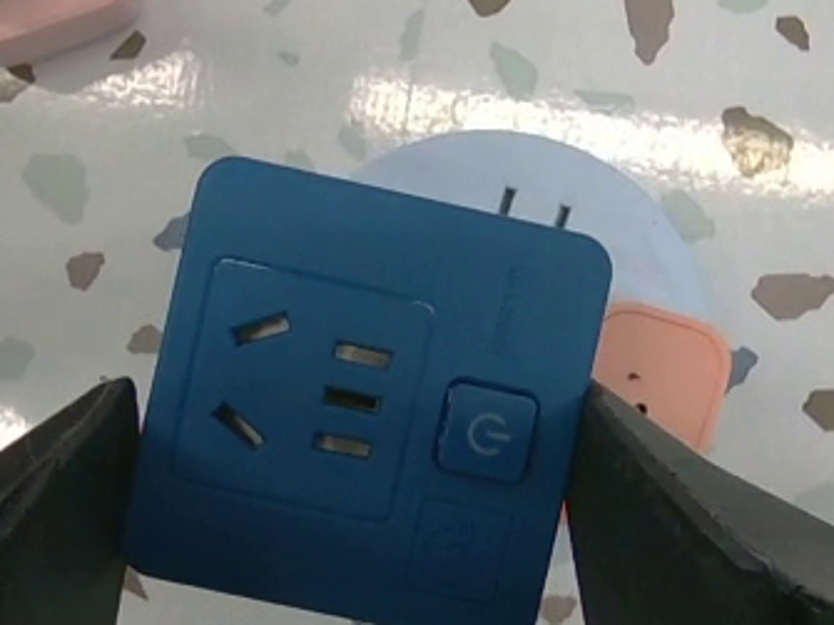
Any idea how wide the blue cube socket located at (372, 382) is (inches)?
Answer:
2.3 inches
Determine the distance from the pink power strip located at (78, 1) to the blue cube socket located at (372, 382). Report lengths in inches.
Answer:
5.2 inches
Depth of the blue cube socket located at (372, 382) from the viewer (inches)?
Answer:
5.2 inches
